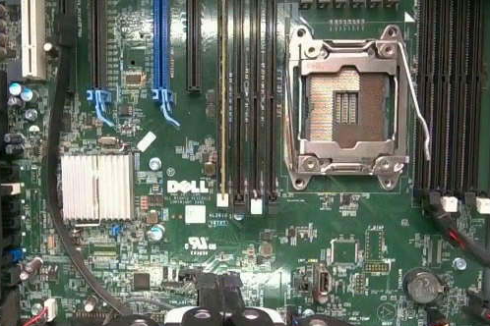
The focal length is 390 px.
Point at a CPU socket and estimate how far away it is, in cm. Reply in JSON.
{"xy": [345, 113], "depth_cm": 24.5}
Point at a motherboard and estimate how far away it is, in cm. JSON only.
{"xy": [279, 88], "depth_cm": 24.7}
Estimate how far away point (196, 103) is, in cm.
25.1
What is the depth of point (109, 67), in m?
0.253
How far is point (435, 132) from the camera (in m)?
0.239
